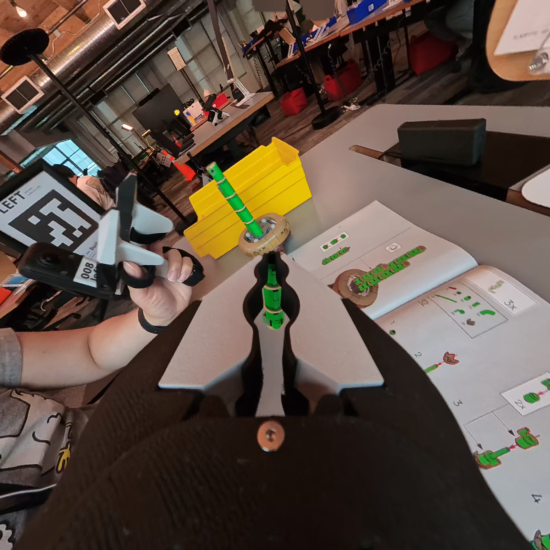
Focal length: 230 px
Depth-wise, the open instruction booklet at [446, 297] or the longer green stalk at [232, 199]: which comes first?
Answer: the open instruction booklet
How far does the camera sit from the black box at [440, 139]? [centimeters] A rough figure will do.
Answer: roughly 35 cm
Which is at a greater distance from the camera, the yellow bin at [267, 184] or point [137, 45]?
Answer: point [137, 45]
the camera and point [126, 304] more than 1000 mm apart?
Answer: yes
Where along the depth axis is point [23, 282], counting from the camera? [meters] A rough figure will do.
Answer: roughly 2.10 m
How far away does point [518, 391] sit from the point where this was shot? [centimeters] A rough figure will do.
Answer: roughly 17 cm
